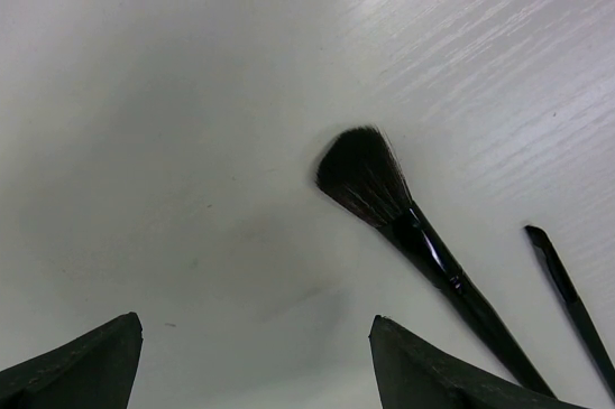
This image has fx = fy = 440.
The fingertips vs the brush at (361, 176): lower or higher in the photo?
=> Lower
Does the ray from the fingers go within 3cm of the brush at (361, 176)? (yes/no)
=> No
